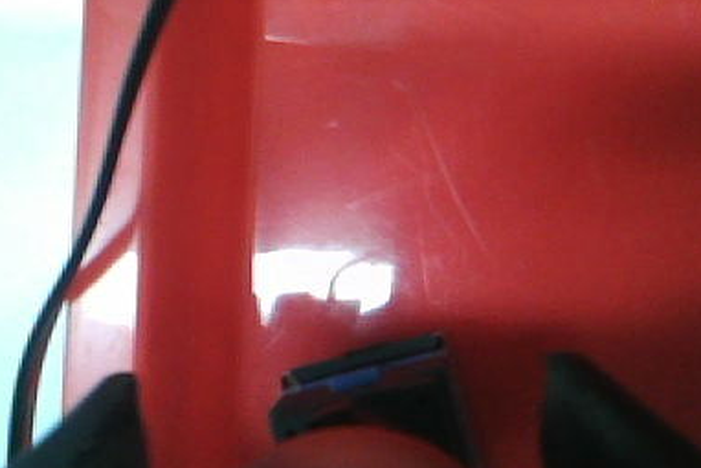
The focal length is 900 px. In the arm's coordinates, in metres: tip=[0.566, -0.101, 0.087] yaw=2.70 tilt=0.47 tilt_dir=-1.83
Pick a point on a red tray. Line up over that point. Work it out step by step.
Red tray: pixel (527, 98)
Going straight down, the gripper lands at: (358, 436)
Error right in the image ≈ 0.030 m
Error up in the image ≈ 0.054 m
Image right, in the arm's axes = (cos(yaw), sin(yaw)) = (cos(2.70), sin(2.70)) = (-0.904, 0.427)
Image up, in the arm's axes = (-sin(yaw), cos(yaw)) = (-0.427, -0.904)
Move = error right × image right + error up × image up = 0.030 × (-0.904, 0.427) + 0.054 × (-0.427, -0.904) = (-0.050, -0.036) m
Target = tip + move = (0.566, -0.101) + (-0.050, -0.036) = (0.516, -0.137) m
Distance to move = √((-0.050)² + (-0.036)²) = 0.062 m
Lined up to begin with (within 0.02 m)? 0.062 ≥ 0.02, so no
